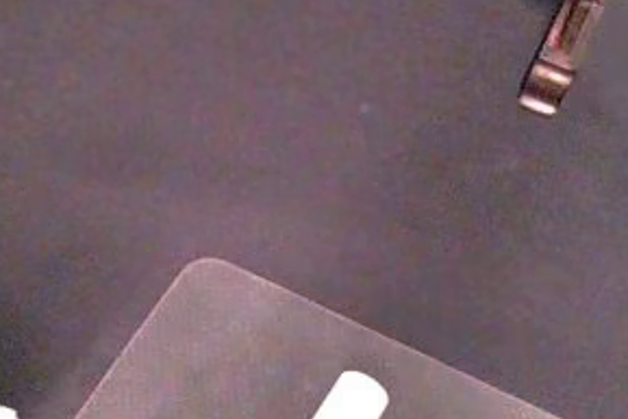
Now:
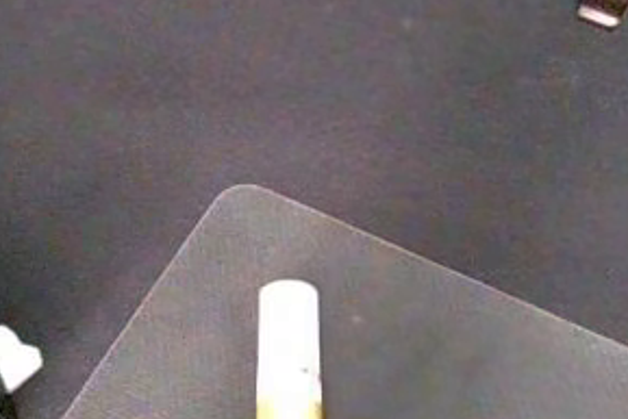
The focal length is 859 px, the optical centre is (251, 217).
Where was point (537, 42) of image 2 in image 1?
[482, 128]
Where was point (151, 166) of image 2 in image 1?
[123, 239]
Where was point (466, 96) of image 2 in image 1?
[414, 178]
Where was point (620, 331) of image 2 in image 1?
[547, 400]
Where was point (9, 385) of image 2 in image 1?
out of view
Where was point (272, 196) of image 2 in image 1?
[234, 269]
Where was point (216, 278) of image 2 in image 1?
[180, 346]
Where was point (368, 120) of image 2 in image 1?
[324, 199]
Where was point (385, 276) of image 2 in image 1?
[335, 346]
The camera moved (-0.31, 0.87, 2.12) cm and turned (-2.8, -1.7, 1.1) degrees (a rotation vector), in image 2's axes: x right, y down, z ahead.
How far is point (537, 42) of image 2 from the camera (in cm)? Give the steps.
Match in image 1: (482, 128)
Lens distortion: small
Without the rotation = (482, 128) rotated by (2.8, 1.7, -1.1) degrees = (509, 80)
Disparity in y = 80 - 42 = 38 px
Pixels from centre = 80 - 217 = -137 px
Depth = (focal length × move down - pixels from centre × move ahead) / disparity = (859 × 0.87 - (-137) × 2.12) / 38 = (747.33 - (-290.44)) / 38 = 1037.77 / 38 = 27.3 cm
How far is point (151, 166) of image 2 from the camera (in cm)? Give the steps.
Match in image 1: (123, 239)
Lens distortion: small
Without the rotation = (123, 239) rotated by (2.8, 1.7, -1.1) degrees = (149, 199)
Disparity in y = 199 - 166 = 33 px
Pixels from centre = 199 - 217 = -18 px
Depth = (focal length × move down - pixels from centre × move ahead) / disparity = (859 × 0.87 - (-18) × 2.12) / 33 = (747.33 - (-38.16)) / 33 = 785.49 / 33 = 23.8 cm
